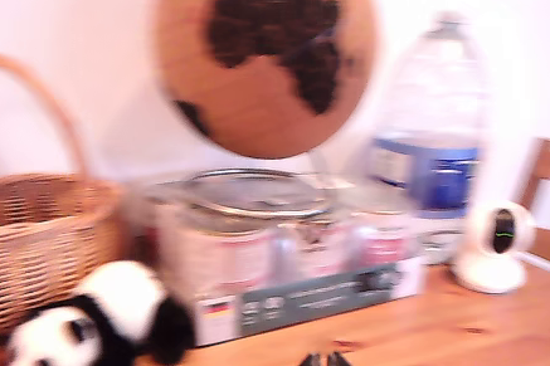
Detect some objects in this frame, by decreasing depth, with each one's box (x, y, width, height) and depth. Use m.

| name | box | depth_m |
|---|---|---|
| large plastic water bottle | [368, 13, 119, 250] | 0.774 |
| white security camera | [452, 202, 84, 92] | 0.754 |
| glass lid | [181, 169, 151, 50] | 0.683 |
| cardboard box | [133, 175, 294, 172] | 0.575 |

